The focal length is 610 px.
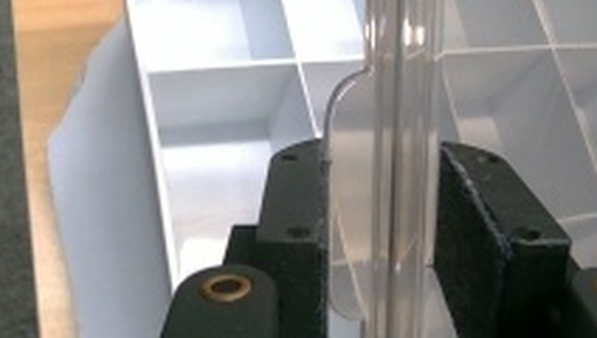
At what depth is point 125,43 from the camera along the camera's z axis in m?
0.285

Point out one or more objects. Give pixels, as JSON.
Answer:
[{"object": "lid", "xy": [398, 60]}]

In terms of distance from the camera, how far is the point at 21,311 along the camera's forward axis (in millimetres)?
847

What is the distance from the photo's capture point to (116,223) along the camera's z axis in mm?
261

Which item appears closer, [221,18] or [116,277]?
[116,277]

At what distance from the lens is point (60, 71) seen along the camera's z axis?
0.289 meters

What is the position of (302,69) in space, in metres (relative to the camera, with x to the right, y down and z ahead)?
(0.002, -0.039, 0.240)

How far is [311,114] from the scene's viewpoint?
0.242m

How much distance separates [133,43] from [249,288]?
0.465ft

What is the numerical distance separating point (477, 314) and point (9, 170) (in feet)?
3.077

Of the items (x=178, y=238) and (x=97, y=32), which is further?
(x=97, y=32)

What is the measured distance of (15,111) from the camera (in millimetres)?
944

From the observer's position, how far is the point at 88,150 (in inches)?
10.47

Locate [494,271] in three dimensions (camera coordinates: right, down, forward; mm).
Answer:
(26, 14, 81)

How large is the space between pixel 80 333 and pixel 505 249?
20.7 cm

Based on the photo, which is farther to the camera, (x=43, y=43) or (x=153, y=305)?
(x=43, y=43)

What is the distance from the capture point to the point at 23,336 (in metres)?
0.837
